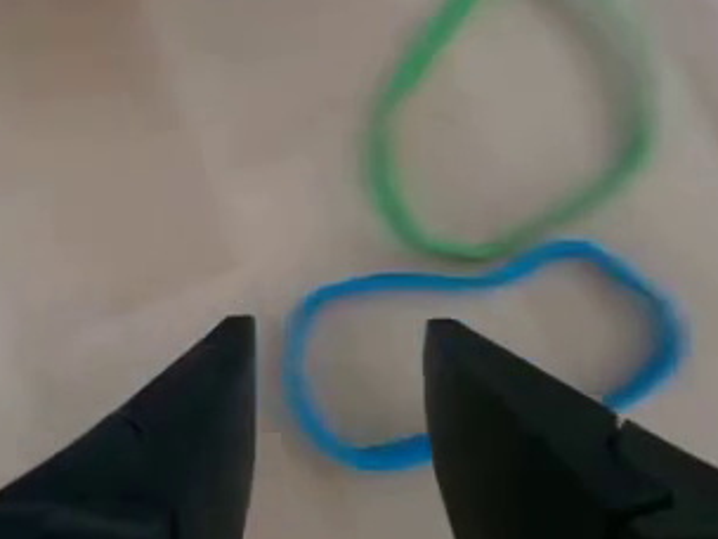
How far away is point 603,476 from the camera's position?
68 mm

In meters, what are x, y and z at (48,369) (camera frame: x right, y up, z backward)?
(-0.059, -0.019, -0.139)

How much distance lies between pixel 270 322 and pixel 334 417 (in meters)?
0.021

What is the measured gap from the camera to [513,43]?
15.5 cm

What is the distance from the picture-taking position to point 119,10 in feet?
0.487

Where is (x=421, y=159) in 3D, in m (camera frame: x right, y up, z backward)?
(0.012, 0.021, -0.151)

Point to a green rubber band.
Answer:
(508,100)

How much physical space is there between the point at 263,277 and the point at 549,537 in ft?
0.272

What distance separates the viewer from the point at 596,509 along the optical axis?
0.065 meters

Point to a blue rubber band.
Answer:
[499,275]

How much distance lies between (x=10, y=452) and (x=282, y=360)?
54 mm

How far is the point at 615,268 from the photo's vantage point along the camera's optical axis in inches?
5.91

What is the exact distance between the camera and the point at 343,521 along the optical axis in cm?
14.2

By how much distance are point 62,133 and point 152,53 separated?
0.024m

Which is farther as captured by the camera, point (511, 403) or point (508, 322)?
point (508, 322)

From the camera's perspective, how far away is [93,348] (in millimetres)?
141

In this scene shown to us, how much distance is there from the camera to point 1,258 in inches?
5.54

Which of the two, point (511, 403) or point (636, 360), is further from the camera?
point (636, 360)
